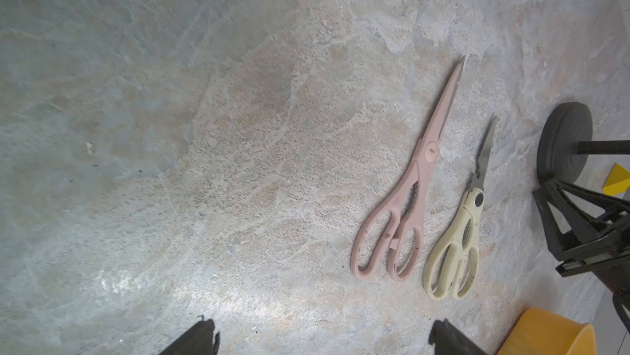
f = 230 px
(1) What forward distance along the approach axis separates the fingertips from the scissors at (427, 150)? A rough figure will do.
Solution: Estimated 14 centimetres.
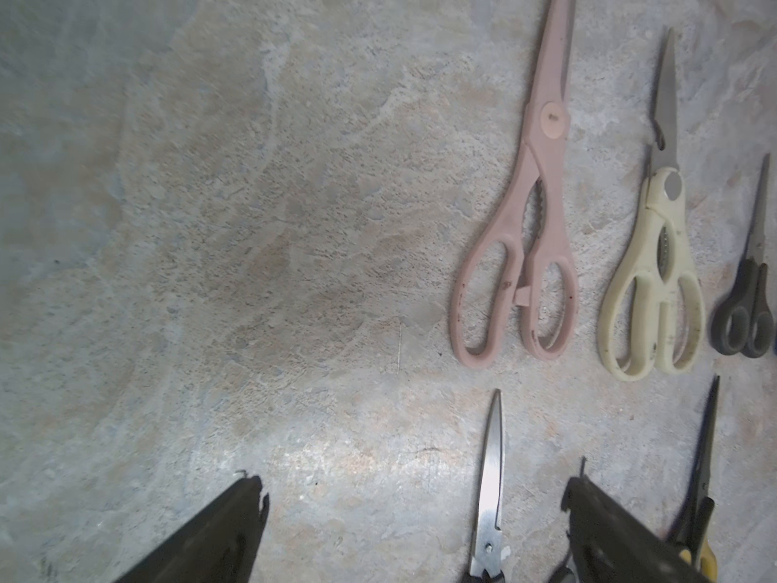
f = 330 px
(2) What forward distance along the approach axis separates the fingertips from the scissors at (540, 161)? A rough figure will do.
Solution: Estimated 12 centimetres.
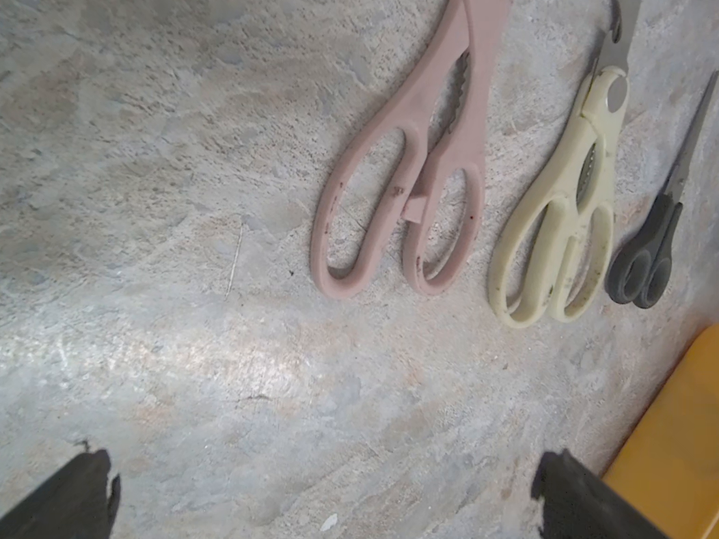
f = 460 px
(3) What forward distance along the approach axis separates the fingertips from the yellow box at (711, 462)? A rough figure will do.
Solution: Estimated 14 centimetres.
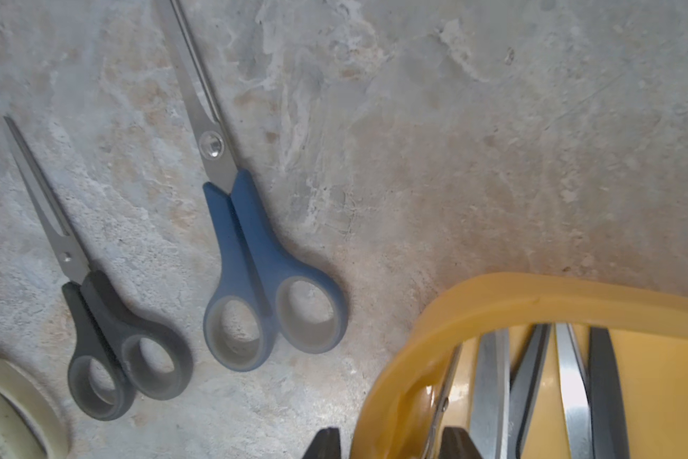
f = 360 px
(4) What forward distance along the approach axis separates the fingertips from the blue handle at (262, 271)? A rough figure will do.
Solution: Estimated 7 centimetres.
